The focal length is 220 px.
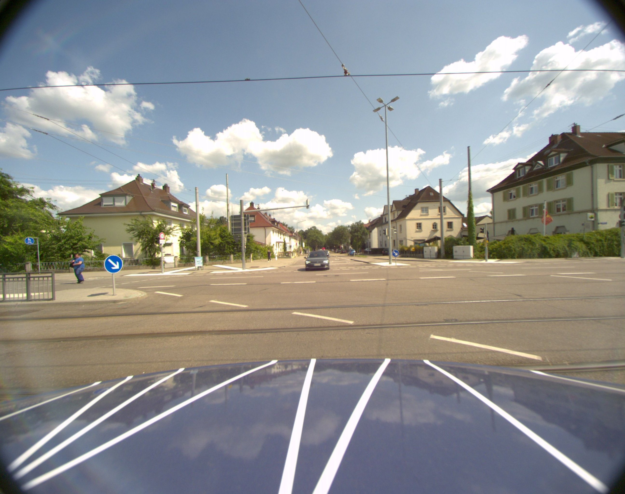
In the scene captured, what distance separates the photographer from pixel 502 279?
8.66m

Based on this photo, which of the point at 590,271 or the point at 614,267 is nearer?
the point at 590,271

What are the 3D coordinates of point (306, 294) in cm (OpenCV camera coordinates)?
(-26, 158, 776)

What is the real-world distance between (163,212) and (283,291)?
24579mm

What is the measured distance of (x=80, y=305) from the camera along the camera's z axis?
21.8 ft

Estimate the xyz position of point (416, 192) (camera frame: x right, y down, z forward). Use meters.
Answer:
(21.87, -12.03, 46.52)

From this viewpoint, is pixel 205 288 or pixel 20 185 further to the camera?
pixel 20 185

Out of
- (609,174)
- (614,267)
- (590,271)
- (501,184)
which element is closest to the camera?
(590,271)

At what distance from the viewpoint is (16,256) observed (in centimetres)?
1913

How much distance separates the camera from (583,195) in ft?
80.4

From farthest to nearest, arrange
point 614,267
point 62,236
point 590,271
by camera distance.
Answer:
point 62,236 → point 614,267 → point 590,271

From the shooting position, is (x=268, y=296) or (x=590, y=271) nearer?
(x=268, y=296)

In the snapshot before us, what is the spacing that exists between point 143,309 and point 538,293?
11.7 metres

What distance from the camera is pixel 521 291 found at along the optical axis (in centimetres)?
687

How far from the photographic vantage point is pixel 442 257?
2597cm

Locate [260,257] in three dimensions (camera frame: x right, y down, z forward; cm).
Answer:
(-789, 123, 3241)

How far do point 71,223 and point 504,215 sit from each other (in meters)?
55.1

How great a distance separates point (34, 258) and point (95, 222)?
6.26 meters

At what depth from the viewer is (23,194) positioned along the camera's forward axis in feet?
75.3

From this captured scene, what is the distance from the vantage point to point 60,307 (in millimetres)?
6437

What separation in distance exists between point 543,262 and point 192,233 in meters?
36.4

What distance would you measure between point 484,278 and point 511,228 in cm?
3369

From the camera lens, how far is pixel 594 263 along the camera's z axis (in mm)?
14439
